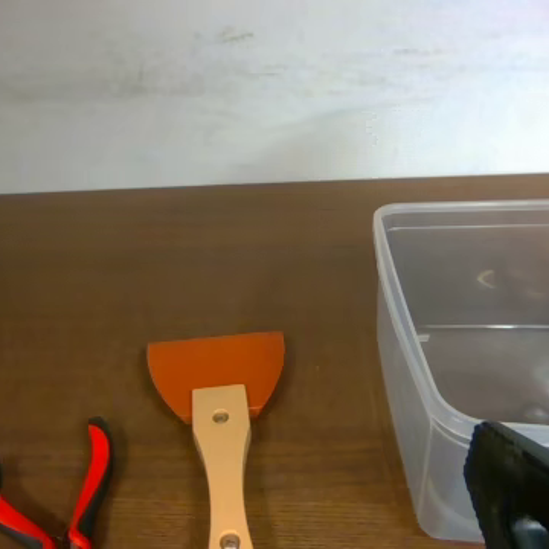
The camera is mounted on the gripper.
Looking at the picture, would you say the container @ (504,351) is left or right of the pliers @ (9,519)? right
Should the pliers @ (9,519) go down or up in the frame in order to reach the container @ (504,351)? up
